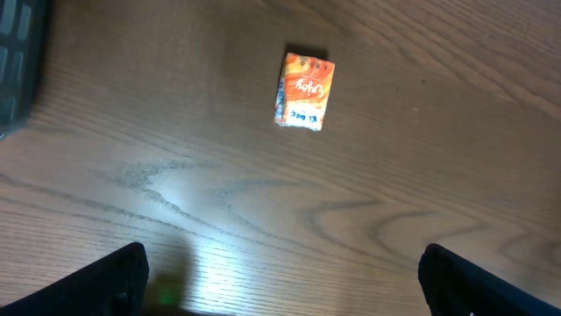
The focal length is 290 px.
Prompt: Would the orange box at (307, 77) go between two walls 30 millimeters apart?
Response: no

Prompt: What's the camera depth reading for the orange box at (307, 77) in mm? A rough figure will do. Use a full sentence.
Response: Along the camera's viewing axis, the orange box at (307, 77) is 297 millimeters out.

